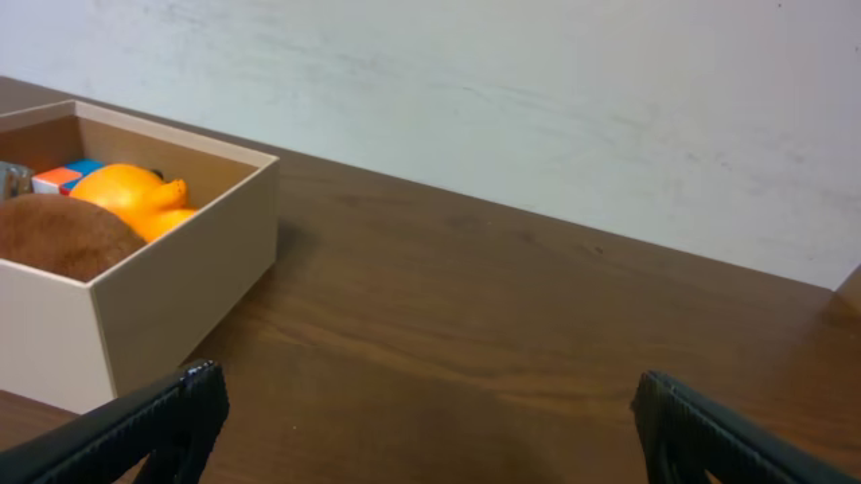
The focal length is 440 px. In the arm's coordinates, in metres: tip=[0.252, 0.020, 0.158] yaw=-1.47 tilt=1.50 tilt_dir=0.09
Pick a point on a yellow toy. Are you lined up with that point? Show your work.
Yellow toy: at (121, 187)
Where the gripper would land if lowered straight down: below the picture
Offset right in the picture ≈ -0.215 m
Offset up in the picture ≈ 0.226 m
Picture right, in the arm's axes = (cos(yaw), sin(yaw)) = (cos(-1.47), sin(-1.47)) = (0.101, -0.995)
Picture up, in the arm's axes = (-sin(yaw), cos(yaw)) = (0.995, 0.101)
Move = offset right · picture right + offset up · picture up = -0.215 · (0.101, -0.995) + 0.226 · (0.995, 0.101) = (0.203, 0.237) m
Goal = tip + move = (0.252, 0.020) + (0.203, 0.237) = (0.455, 0.257) m
Length of the move = √(0.203² + 0.237²) = 0.312 m
Lined up (within 0.02 m)? 0.312 ≥ 0.02, so no
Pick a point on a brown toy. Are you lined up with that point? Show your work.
Brown toy: at (63, 237)
Where the gripper would land if lowered straight down: below the picture
Offset right in the picture ≈ -0.187 m
Offset up in the picture ≈ 0.133 m
Picture right, in the arm's axes = (cos(yaw), sin(yaw)) = (cos(-1.47), sin(-1.47)) = (0.101, -0.995)
Picture up, in the arm's axes = (-sin(yaw), cos(yaw)) = (0.995, 0.101)
Move = offset right · picture right + offset up · picture up = -0.187 · (0.101, -0.995) + 0.133 · (0.995, 0.101) = (0.113, 0.199) m
Goal = tip + move = (0.252, 0.020) + (0.113, 0.199) = (0.365, 0.219) m
Length of the move = √(0.113² + 0.199²) = 0.229 m
Lined up (within 0.02 m)? 0.229 ≥ 0.02, so no
